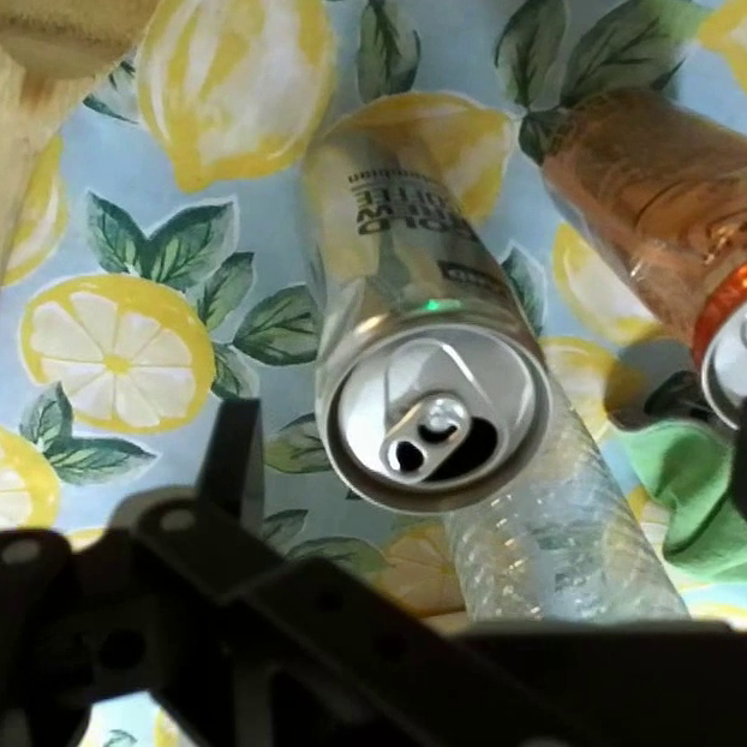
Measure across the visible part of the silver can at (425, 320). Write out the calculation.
Physical size ≈ 4.7 cm
Edges: (323, 328), (522, 314)
Size in the image = √((522 - 323)² + (328 - 314)²) = 199 px
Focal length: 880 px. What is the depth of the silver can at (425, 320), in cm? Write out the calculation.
Depth = focal length × physical size / size in the image = 880 × 4.7 / 199 = 20.8 cm
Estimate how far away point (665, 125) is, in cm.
28.1
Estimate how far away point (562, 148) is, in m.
0.311
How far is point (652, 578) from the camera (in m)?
0.256
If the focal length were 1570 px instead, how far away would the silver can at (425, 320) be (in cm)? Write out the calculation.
Depth = focal length × physical size / size in the image = 1570 × 4.7 / 199 = 37.1 cm
